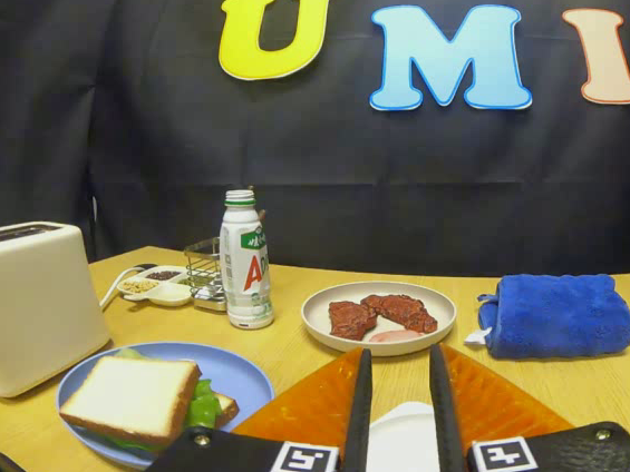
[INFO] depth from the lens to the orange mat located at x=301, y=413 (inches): 4
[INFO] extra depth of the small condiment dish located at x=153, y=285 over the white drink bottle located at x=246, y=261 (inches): 5
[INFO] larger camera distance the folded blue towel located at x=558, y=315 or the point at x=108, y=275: point at x=108, y=275
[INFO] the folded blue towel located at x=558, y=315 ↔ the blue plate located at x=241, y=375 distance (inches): 13
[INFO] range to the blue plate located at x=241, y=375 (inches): 13
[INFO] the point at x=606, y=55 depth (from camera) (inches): 19
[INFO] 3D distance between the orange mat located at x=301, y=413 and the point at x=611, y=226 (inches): 32
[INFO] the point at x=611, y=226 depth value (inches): 23
